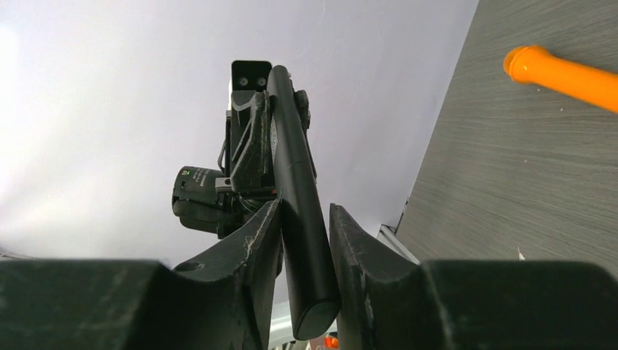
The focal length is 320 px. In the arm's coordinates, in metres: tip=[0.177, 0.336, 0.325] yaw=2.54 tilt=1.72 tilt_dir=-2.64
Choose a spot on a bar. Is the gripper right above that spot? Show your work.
Bar: at (296, 181)
Going straight down, the gripper lands: right of the image
Error right in the image ≈ 0.016 m, ignoring height (the point only appears left of the landing spot because of the viewpoint)
Error up in the image ≈ -0.004 m
Image right, in the arm's axes = (cos(yaw), sin(yaw)) = (cos(2.54), sin(2.54)) = (-0.824, 0.566)
Image up, in the arm's axes = (-sin(yaw), cos(yaw)) = (-0.566, -0.824)
Move = error right × image right + error up × image up = 0.016 × (-0.824, 0.566) + (-0.004) × (-0.566, -0.824) = (-0.011, 0.012) m
New position = tip + move = (0.177, 0.336) + (-0.011, 0.012) = (0.166, 0.348) m
Distance to move = √((-0.011)² + 0.012²) = 0.016 m
Lined up (within 0.02 m)? 0.016 < 0.02, so yes
